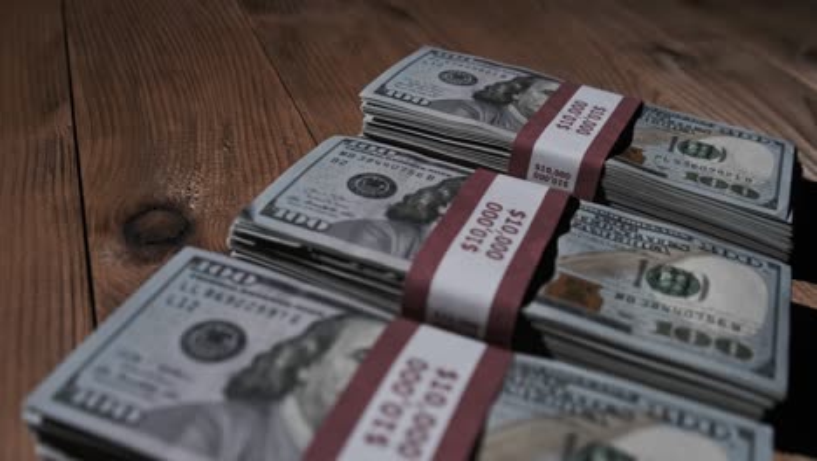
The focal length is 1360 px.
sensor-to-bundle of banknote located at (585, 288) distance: 36.6 cm.
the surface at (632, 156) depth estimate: 41.9 cm.
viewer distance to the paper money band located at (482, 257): 36.2 cm.
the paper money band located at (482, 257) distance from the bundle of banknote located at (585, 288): 2.9 cm.
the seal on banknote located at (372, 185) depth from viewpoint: 40.0 cm.
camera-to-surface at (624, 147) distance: 42.4 cm.
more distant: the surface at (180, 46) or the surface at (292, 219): The surface at (180, 46).
